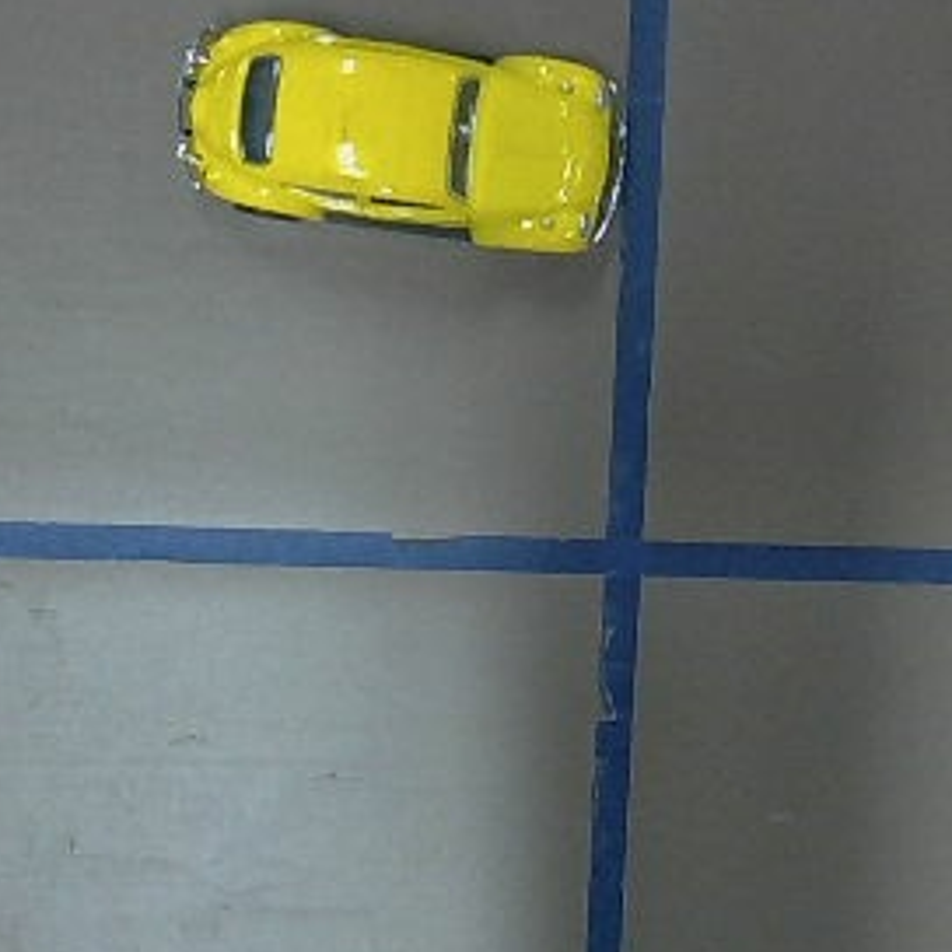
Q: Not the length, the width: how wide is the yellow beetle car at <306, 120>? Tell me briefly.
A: The span of the yellow beetle car at <306, 120> from edge to edge is 4.2 centimeters.
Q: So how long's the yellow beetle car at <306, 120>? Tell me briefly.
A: Tip to tip, the yellow beetle car at <306, 120> measures about 11.3 centimeters.
